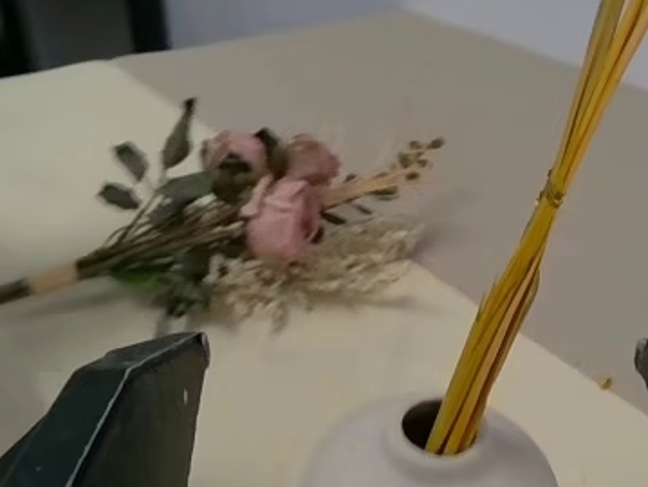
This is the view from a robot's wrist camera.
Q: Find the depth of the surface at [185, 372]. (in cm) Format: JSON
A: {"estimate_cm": 9.4}
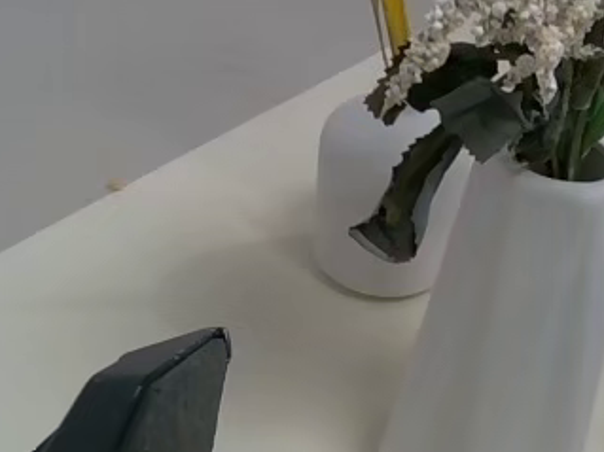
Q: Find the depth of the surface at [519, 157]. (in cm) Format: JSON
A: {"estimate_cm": 19.1}
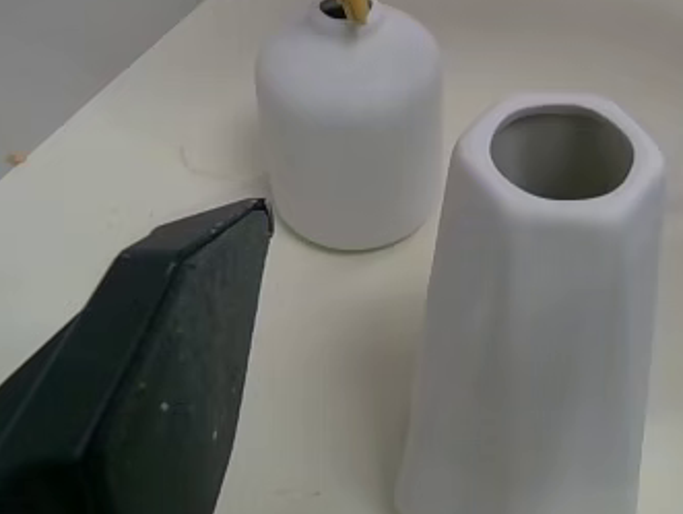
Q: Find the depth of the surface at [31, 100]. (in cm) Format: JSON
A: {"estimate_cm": 40.2}
